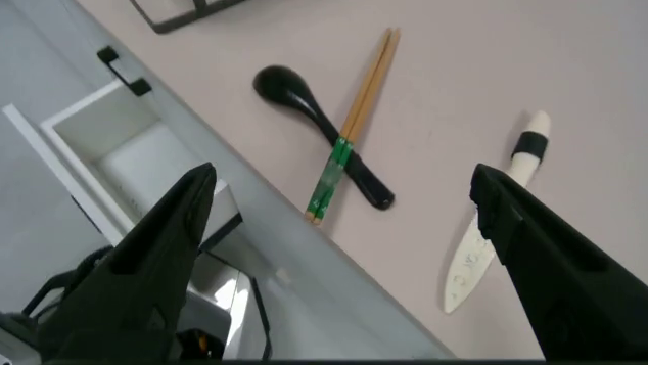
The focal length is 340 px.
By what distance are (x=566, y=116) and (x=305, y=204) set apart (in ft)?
0.858

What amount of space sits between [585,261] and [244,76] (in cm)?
28.6

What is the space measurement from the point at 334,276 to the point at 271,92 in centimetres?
19.2

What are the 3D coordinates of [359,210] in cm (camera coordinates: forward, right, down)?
(25.5, 2.8, 2.2)

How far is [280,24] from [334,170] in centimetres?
18.7

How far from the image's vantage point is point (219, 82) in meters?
0.299

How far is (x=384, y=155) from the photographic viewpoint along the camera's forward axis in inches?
10.92

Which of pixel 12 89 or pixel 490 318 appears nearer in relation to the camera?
pixel 490 318

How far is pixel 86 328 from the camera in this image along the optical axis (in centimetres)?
6.0

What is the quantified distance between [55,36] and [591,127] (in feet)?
5.568

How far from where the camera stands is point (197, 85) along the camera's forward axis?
0.971 ft

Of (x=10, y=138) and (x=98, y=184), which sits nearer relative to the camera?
(x=98, y=184)

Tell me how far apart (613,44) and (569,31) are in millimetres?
48

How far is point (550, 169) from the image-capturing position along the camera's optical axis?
0.282 m

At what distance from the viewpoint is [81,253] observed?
100.0cm

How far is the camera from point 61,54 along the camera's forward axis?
1.251 metres

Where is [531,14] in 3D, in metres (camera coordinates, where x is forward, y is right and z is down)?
(0.370, 0.235, -0.189)

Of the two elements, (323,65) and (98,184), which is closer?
(323,65)

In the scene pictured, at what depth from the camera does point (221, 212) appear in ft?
1.950

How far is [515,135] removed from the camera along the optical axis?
0.296 meters

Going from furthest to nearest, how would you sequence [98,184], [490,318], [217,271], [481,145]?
[217,271] > [98,184] > [481,145] > [490,318]

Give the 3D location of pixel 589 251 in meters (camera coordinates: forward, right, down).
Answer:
(0.080, 0.065, 0.017)

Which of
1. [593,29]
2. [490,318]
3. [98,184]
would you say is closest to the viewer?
[490,318]
